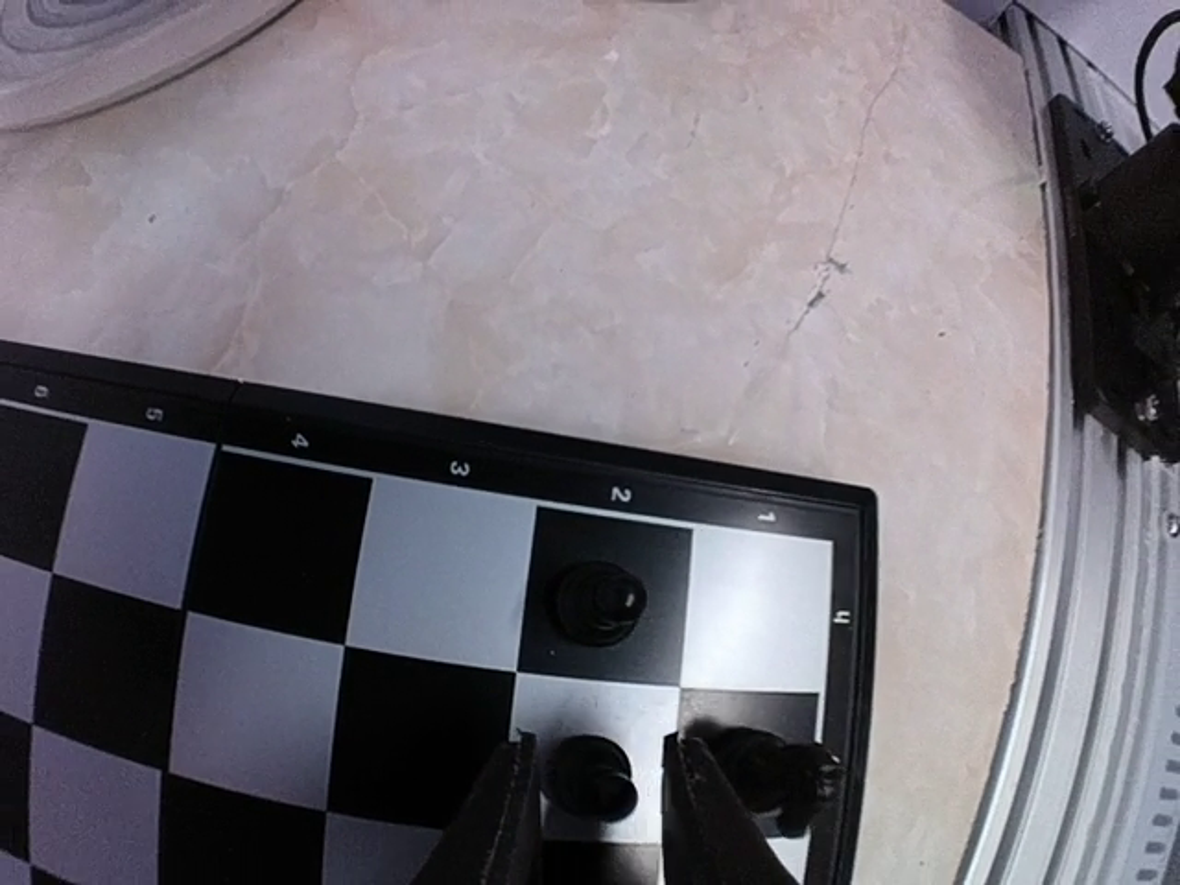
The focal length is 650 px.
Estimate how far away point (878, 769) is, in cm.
13.8
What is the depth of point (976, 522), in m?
0.165
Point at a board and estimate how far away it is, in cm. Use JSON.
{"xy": [277, 627], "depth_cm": 10.5}
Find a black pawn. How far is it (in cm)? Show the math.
Position in the image: (600, 600)
Edges: (552, 604), (646, 604)
Size in the image = 646 - 552 = 94 px
Physical size: about 1.7 cm
Depth = focal length * physical size / size in the image = 650 * 1.7 / 94 = 11.8 cm
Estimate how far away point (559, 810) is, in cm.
10.7
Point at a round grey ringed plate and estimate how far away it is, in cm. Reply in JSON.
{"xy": [100, 47], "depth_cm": 13.5}
